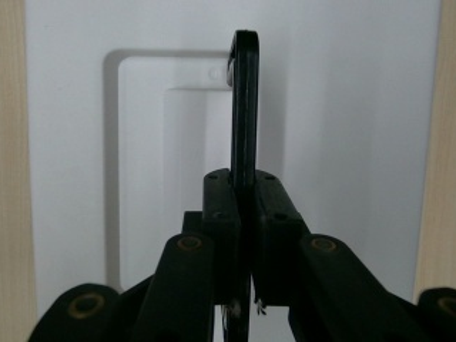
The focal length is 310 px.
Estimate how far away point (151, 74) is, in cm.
27.4
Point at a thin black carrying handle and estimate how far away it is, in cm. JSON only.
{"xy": [242, 66], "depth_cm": 8.9}
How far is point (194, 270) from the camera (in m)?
0.064
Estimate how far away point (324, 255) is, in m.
0.068
